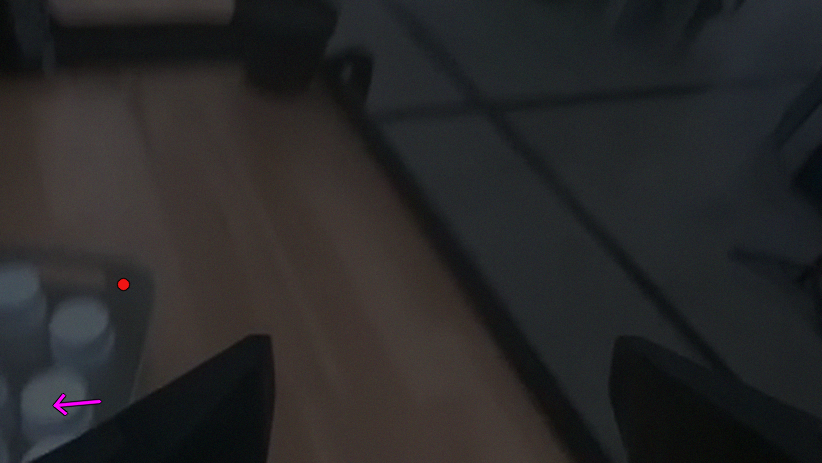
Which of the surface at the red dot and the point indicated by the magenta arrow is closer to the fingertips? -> the point indicated by the magenta arrow
